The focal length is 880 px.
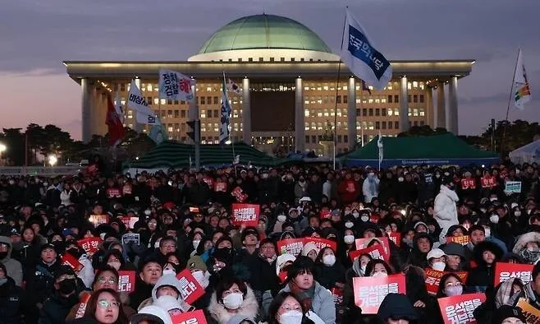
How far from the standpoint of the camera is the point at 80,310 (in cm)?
667

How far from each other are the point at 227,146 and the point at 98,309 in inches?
1133

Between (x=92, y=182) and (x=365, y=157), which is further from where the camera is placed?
(x=365, y=157)

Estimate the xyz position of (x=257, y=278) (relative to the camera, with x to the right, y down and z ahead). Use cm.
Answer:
(-13, 122, 921)

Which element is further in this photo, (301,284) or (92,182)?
(92,182)

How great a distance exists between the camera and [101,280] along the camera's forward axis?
7.40 meters

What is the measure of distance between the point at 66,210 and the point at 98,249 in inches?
250

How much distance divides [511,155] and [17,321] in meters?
25.8

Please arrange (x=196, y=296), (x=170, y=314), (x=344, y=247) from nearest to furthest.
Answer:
(x=170, y=314)
(x=196, y=296)
(x=344, y=247)

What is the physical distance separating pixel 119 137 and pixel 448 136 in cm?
1174

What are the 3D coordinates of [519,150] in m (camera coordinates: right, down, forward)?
(8.69, -0.39, 30.44)

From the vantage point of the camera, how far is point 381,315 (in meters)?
5.75

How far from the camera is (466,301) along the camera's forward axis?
6.81 metres

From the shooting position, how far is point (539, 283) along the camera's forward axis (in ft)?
21.1

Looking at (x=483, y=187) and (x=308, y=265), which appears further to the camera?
(x=483, y=187)

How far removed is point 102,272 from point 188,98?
2314 cm

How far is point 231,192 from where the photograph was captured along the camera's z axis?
2116 centimetres

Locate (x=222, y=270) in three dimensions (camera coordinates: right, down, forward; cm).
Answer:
(-48, 110, 896)

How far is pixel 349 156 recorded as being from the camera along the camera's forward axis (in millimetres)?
31641

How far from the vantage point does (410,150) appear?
30047 mm

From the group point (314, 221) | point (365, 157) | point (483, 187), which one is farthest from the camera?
point (365, 157)

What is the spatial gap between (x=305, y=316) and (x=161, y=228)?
7.57 m

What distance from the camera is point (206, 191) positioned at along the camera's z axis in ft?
70.0
